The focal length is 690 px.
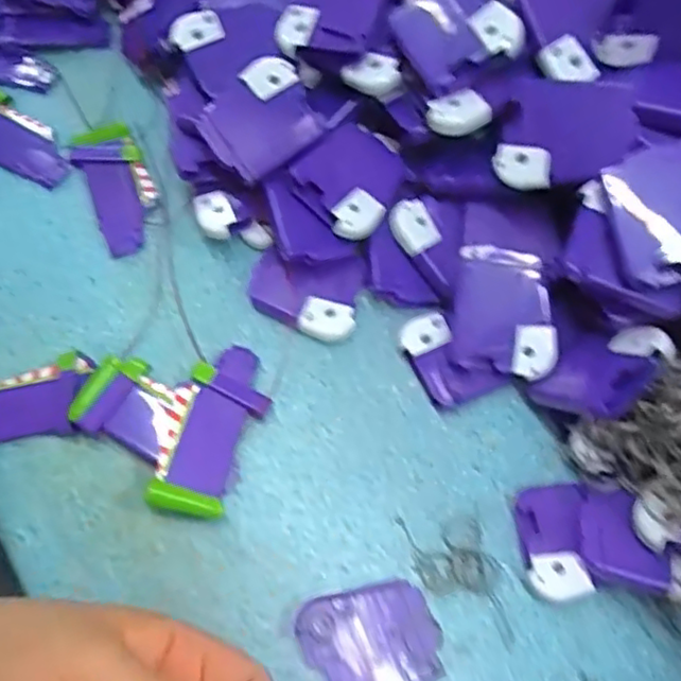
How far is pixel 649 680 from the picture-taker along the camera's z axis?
312 mm

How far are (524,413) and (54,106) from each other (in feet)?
1.155

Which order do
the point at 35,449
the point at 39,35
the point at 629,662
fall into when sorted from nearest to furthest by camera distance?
the point at 629,662 < the point at 35,449 < the point at 39,35

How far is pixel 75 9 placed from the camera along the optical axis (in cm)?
46.2

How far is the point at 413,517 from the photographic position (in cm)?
34.4

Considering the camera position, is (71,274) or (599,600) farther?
(71,274)

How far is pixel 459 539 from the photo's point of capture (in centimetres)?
33.8

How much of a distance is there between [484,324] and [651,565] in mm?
136

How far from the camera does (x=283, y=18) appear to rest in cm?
37.5

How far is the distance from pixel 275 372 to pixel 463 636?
0.159 metres

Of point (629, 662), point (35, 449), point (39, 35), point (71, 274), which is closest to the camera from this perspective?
point (629, 662)

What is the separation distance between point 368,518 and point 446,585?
0.048 metres

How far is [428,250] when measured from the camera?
370 millimetres

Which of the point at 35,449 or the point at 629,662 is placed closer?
the point at 629,662

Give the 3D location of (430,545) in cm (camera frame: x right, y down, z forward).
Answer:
(4.4, 10.1, 33.7)

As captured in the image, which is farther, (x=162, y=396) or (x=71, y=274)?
(x=71, y=274)

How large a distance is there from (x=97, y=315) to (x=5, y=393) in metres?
0.062

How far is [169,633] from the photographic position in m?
0.250

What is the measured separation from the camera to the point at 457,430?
1.187 feet

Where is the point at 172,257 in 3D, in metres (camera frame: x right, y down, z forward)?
(-0.098, -0.048, 0.400)

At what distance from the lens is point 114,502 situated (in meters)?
0.345

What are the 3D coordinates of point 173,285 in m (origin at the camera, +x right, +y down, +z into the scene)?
(-0.096, -0.031, 0.394)

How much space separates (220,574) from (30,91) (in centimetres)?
33.2
